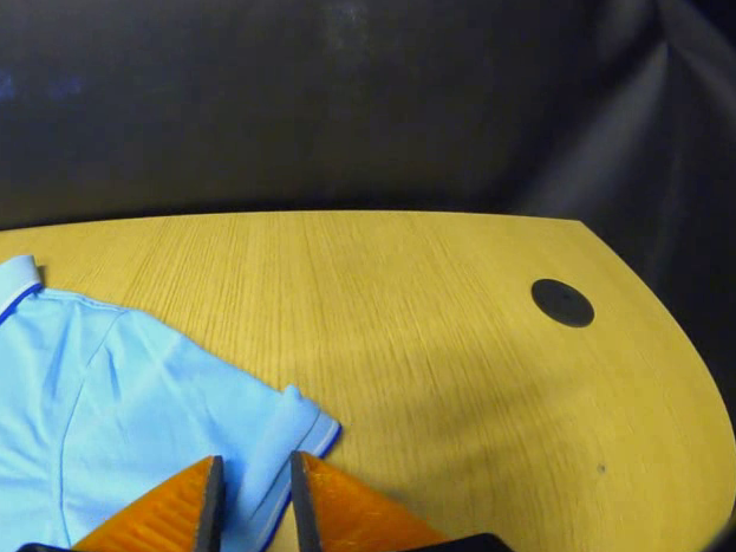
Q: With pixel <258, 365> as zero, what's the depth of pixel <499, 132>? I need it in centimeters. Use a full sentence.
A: Compared with pixel <258, 365>, pixel <499, 132> is farther from the lens by 16.7 centimetres.
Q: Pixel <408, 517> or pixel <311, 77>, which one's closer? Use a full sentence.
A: Looking at pixel <311, 77> and pixel <408, 517>, the camera sits closer to pixel <408, 517>.
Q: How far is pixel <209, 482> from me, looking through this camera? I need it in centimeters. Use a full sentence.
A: The image puts pixel <209, 482> at a depth of 10.1 centimetres.
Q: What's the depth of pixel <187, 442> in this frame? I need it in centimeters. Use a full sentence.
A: The z-distance from the camera to pixel <187, 442> is 13.9 centimetres.
